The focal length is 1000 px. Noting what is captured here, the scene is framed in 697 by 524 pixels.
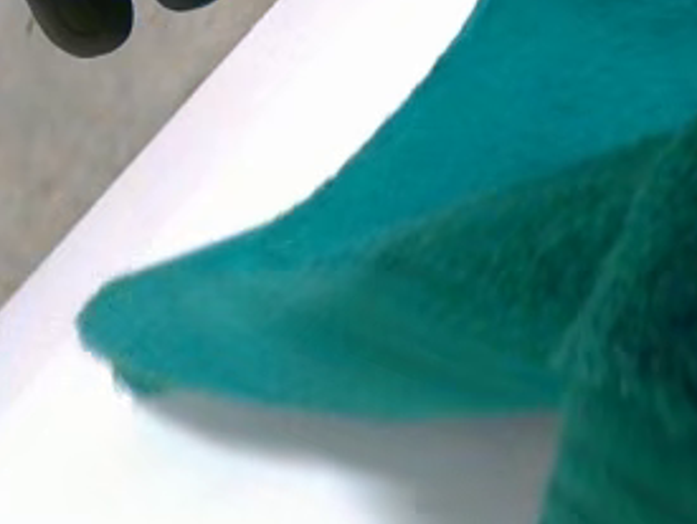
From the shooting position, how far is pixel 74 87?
61.4cm

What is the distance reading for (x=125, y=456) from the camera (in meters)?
0.326

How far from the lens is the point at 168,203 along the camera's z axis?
0.504 metres

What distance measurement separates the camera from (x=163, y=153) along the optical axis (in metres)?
0.584

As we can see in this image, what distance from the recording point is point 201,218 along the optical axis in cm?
44.4

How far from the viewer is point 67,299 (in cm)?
52.4

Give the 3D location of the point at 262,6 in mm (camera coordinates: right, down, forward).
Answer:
(-56, -167, 642)

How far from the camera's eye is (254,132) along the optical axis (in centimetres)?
47.1

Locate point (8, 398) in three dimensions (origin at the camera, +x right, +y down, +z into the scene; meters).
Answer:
(-0.155, 0.062, 0.476)

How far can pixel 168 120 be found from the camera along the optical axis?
639 mm

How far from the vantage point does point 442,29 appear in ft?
1.240
